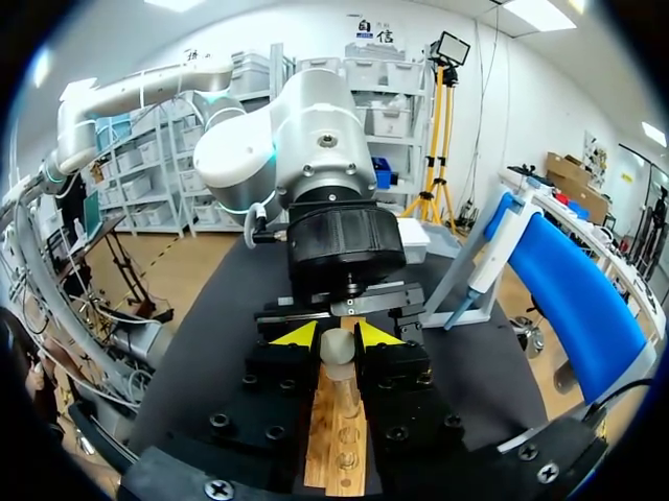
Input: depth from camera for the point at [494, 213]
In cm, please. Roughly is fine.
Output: 24cm
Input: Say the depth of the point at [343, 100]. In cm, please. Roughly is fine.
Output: 20cm
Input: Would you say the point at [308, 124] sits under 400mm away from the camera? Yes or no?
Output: yes
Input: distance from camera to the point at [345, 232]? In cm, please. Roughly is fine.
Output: 10cm
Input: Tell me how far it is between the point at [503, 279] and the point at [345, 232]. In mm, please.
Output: 2080mm
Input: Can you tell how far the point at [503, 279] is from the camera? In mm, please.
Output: 1549mm
